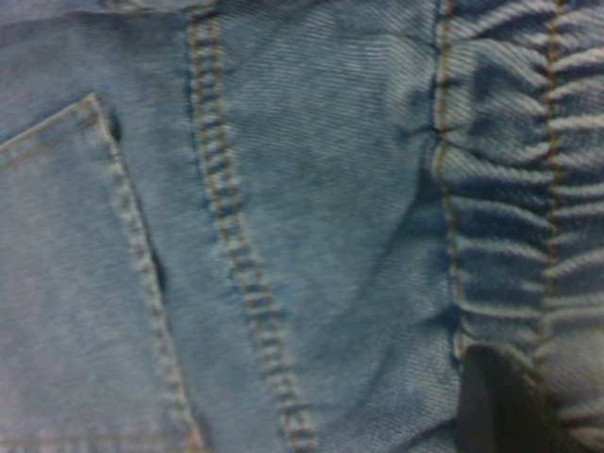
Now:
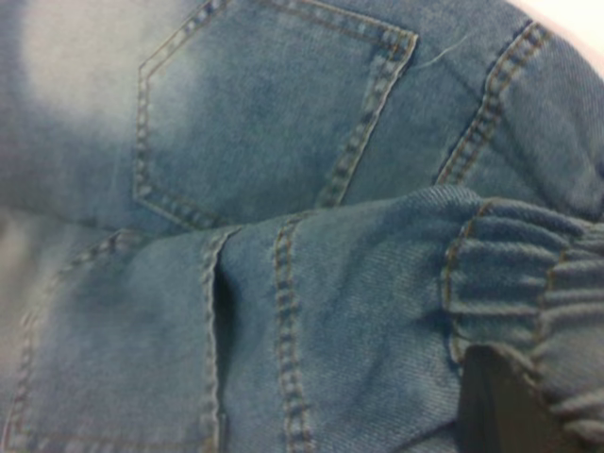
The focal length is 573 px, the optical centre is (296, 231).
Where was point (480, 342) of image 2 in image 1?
moved
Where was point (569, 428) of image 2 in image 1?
on the gripper
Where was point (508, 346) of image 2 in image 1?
moved
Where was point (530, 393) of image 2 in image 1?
on the gripper
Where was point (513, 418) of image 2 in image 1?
on the gripper
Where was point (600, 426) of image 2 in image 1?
on the gripper
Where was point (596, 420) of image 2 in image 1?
on the gripper
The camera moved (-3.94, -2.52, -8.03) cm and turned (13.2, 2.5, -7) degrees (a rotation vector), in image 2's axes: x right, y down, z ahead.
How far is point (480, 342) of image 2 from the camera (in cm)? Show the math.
In image 1: it moved, so can't triangulate
Estimated depth: about 12.4 cm
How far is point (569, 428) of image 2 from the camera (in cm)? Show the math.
In image 1: it moves with the camera, so can't triangulate
Estimated depth: about 9.3 cm
